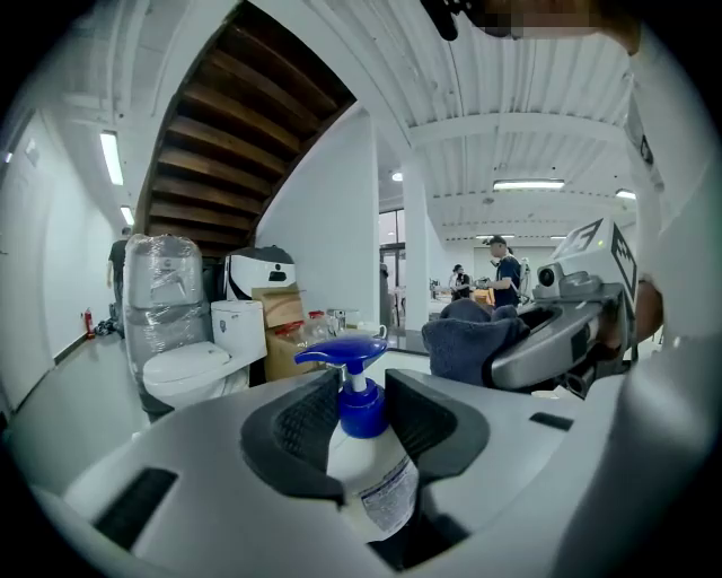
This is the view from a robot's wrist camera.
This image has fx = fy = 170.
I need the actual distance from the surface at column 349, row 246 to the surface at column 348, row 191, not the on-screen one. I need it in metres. 0.47 meters
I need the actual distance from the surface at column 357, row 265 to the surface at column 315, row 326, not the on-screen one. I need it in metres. 0.54 meters
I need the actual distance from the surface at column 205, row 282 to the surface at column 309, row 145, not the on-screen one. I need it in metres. 1.70 meters
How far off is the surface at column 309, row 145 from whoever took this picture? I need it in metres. 1.31 meters
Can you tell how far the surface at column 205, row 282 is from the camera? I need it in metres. 1.37 meters
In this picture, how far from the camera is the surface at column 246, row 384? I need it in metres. 0.87 meters
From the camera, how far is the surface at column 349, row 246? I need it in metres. 1.28 meters
